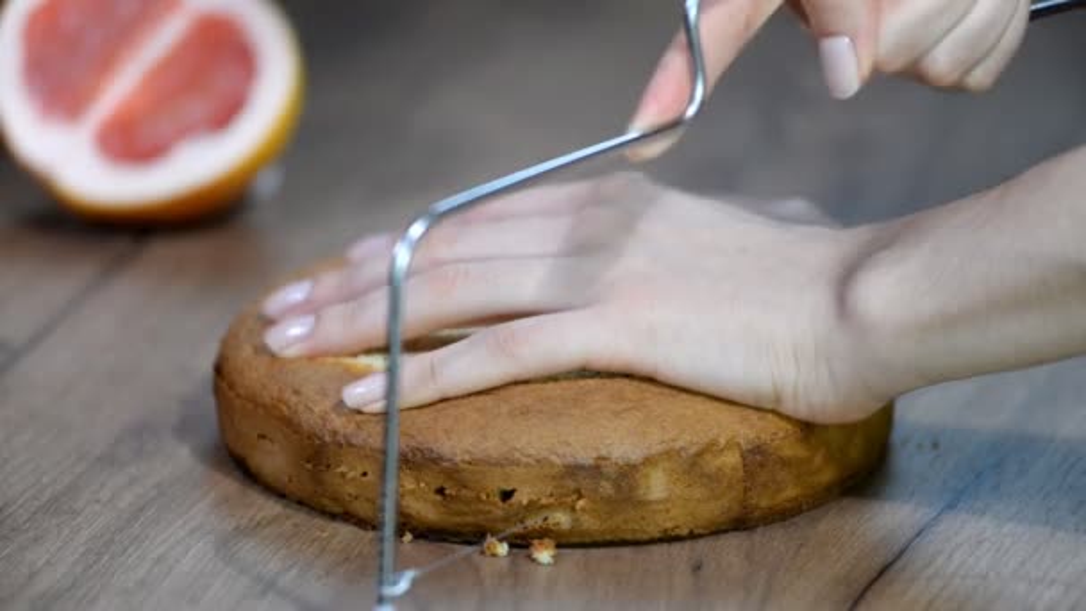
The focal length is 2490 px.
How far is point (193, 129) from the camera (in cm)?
102.0
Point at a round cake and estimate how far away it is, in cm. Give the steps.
Pixel: (531, 451)
Opposite edges: (220, 424), (868, 472)
Apparent size = √((868 − 220)² + (472 − 424)²) = 650 px
True size ≈ 19.0 cm
Depth = focal length × true size / apparent size = 2490 × 19.0 / 650 = 72.8 cm
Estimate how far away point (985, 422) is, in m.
0.806
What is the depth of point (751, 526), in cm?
73.5
